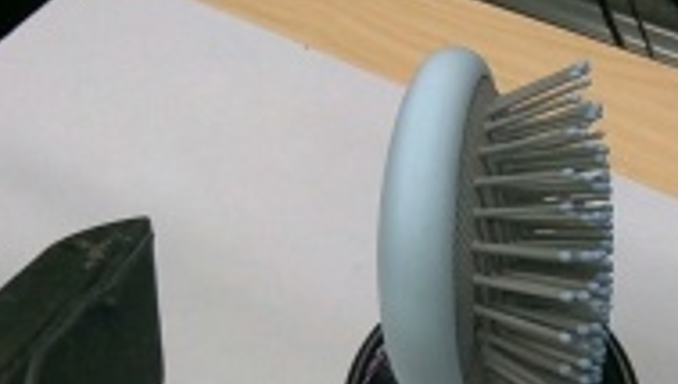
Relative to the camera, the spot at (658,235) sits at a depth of 35.8 centimeters.
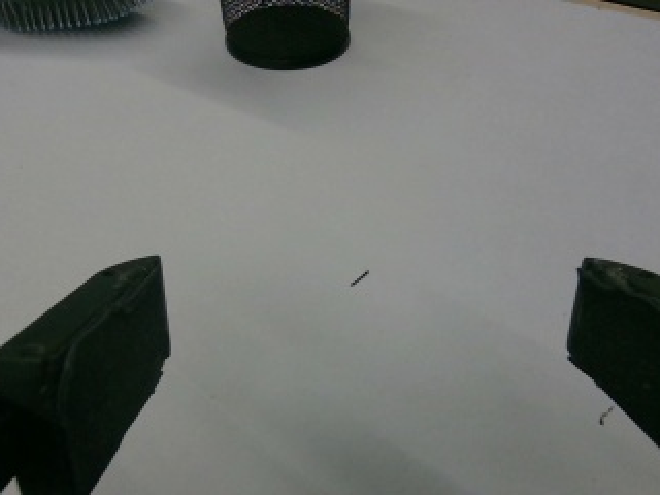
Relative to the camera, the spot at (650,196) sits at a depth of 20.4 centimeters.
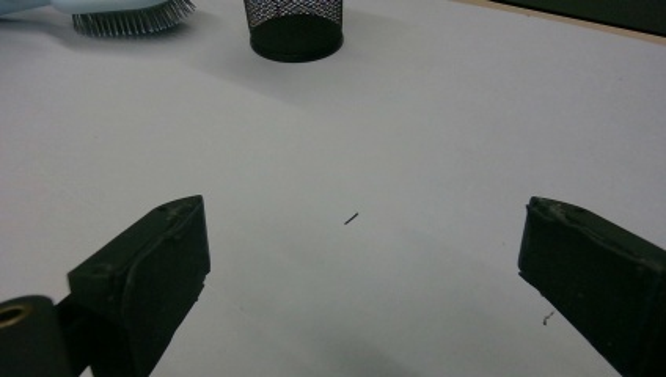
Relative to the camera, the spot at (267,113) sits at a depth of 23.4 centimeters.
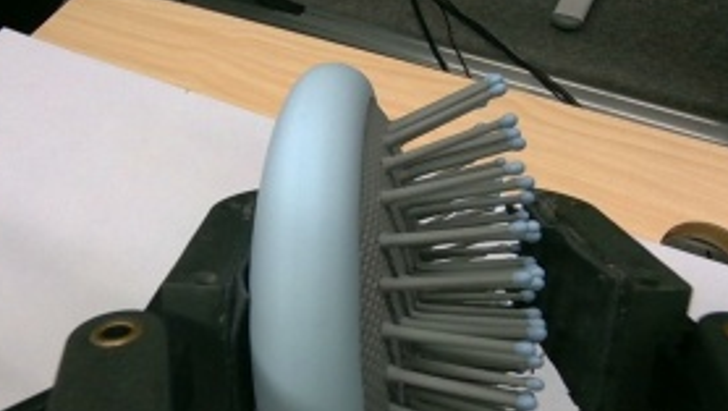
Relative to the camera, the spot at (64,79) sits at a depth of 42.4 centimeters.
